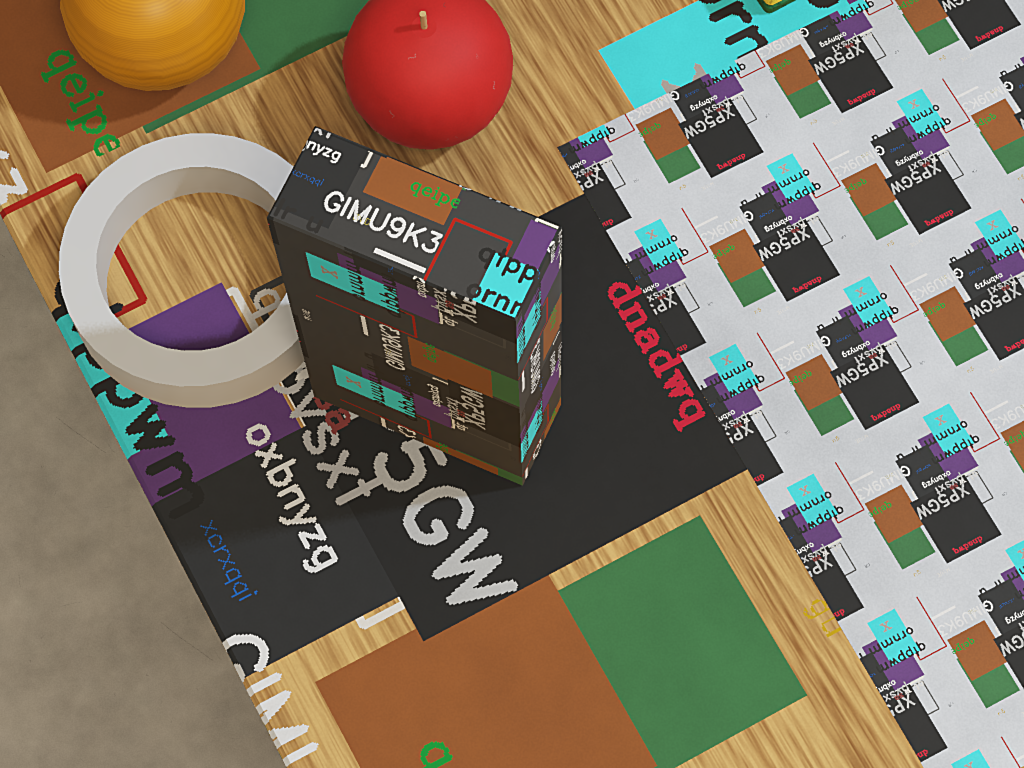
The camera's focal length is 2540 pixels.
In terms of distance to the camera, between the spot at pixel (27, 125) and the box at (422, 302) the larger belongs to the spot at pixel (27, 125).
The camera is separated from the spot at pixel (833, 43) by 101.8 centimeters.
Relative to the camera, the spot at pixel (973, 360) sits at a depth of 97.1 centimeters.
The distance between the lens and the spot at pixel (789, 255) is 98.7 centimeters.
